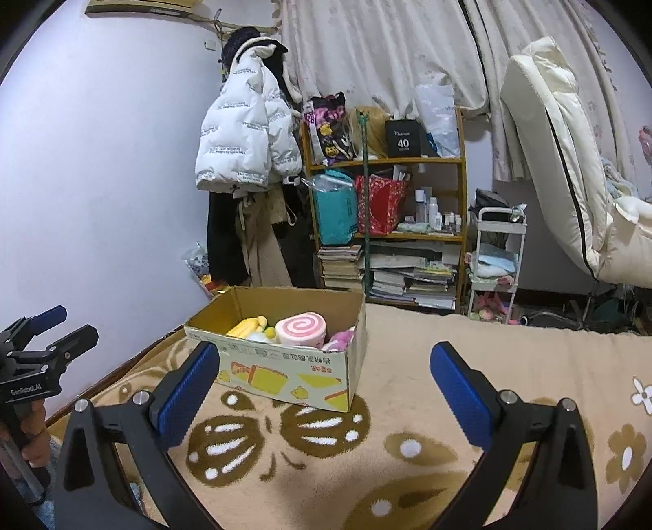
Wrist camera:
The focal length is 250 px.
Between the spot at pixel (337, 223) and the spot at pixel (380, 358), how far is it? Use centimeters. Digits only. 77.4
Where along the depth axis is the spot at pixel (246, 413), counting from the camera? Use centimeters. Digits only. 30.1
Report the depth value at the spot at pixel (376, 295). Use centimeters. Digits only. 117.9
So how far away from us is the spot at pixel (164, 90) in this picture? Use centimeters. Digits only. 86.7
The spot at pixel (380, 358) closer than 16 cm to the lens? Nope.
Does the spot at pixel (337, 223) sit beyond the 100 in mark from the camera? Nope.
